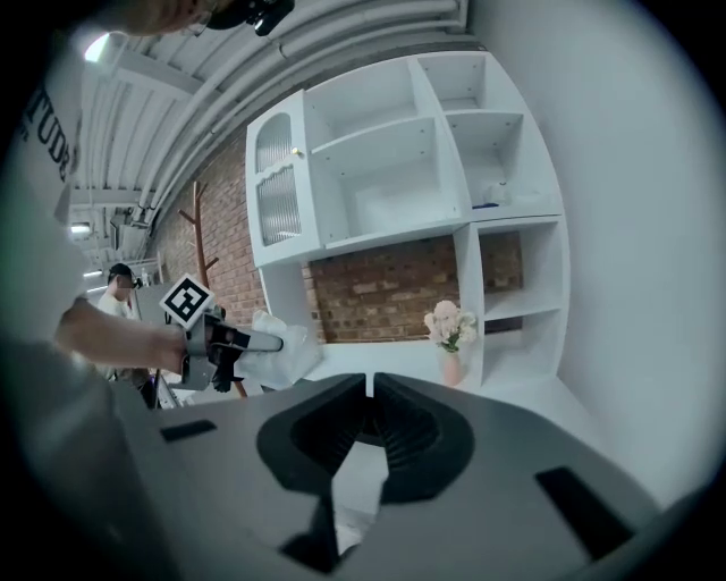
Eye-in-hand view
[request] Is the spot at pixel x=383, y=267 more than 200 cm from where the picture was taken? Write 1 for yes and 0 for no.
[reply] 0
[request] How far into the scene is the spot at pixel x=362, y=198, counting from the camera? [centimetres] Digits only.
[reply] 65.8
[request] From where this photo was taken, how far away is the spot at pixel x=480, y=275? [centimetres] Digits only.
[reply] 39.2
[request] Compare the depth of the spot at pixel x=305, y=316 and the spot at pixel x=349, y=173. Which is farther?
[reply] spot at pixel x=305, y=316
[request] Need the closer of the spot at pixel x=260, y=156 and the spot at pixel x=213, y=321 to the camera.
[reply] spot at pixel x=213, y=321
